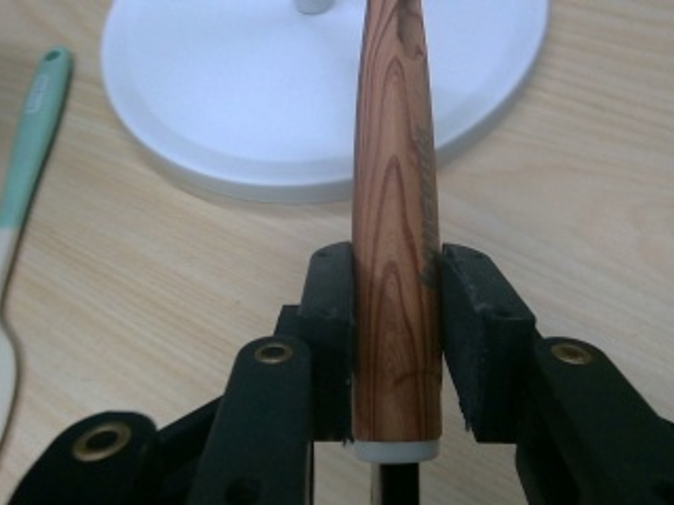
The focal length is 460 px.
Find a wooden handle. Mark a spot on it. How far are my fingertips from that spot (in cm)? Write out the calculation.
Where the fingertips would meet: at (393, 278), depth ≈ 11.2 cm
Wooden handle: at (397, 388), depth ≈ 8.2 cm
Forward = object depth - fingertip depth = 8.2 - 11.2 = -3.0 cm
Right of the fingertips ≈ -0.2 cm
Down from the fingertips ≈ 1.8 cm
Straight-line distance = √(forward² + right² + down²) = √((-3.0)² + (-0.2)² + 1.8²) = 3.5 cm
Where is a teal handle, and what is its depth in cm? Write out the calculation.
Location: (41, 116)
Edge pixels: (17, 134), (49, 144)
Size in pixels = √((49 - 17)² + (144 - 134)²) = 34 px
True size ≈ 1.5 cm
Depth = focal length × true size / size in pixels = 460 × 1.5 / 34 = 20.3 cm
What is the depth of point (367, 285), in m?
0.088
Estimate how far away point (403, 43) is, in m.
0.101
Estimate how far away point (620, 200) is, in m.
0.168
